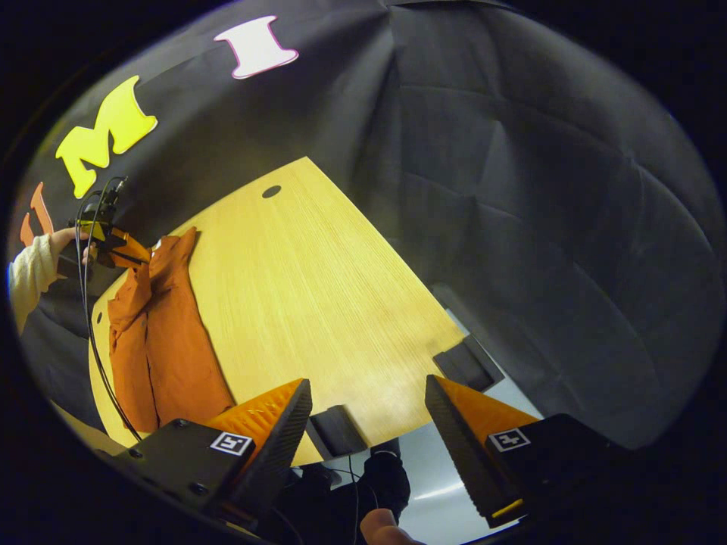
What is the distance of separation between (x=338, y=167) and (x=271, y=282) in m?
0.574

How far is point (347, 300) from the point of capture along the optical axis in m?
0.341

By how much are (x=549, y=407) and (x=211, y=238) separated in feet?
4.627

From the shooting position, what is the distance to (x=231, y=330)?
354mm

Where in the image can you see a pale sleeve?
[35,269]

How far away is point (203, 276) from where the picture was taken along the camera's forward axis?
459 mm

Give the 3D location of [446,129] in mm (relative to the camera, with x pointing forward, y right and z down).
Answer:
(559, 234, -466)

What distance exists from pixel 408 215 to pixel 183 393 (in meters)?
0.957

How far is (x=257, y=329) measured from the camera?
1.132ft

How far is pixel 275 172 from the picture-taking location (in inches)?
26.83

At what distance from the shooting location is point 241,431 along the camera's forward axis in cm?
7.3

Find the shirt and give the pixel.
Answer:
(166,341)

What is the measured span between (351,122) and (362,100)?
0.095 m

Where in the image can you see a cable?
(91,325)

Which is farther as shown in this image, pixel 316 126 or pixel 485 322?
pixel 485 322

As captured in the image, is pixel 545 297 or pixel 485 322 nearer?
pixel 545 297

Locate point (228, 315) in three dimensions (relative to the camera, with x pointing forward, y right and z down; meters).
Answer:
(0.375, -0.237, 0.083)

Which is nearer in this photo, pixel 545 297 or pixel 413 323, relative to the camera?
pixel 413 323

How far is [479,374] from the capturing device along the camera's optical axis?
0.226 meters

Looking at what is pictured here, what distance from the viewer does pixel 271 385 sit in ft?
0.928
